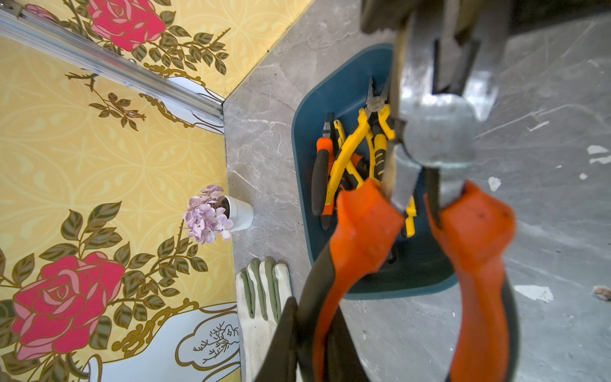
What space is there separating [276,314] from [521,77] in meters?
0.411

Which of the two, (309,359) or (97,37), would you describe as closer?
(309,359)

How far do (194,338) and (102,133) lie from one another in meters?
0.428

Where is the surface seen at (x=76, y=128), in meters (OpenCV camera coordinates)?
(-0.441, -0.101, 0.406)

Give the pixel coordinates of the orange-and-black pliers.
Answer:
[436, 139]

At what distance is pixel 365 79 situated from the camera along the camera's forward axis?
27.7cm

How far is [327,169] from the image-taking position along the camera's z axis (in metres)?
0.262

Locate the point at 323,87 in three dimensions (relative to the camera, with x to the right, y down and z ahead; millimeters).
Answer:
(22, -121, 283)

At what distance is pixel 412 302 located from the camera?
235 mm

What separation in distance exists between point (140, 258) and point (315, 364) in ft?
1.586

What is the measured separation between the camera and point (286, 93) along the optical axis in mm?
432

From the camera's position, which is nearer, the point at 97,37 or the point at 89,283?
the point at 89,283

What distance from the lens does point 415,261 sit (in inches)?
9.30

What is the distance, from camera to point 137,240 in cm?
41.6

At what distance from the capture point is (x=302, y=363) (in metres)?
0.070

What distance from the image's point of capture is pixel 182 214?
488mm

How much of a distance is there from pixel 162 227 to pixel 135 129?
0.709ft

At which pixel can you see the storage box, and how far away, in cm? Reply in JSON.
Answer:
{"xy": [303, 139], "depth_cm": 30.9}

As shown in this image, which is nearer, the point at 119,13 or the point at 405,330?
the point at 405,330
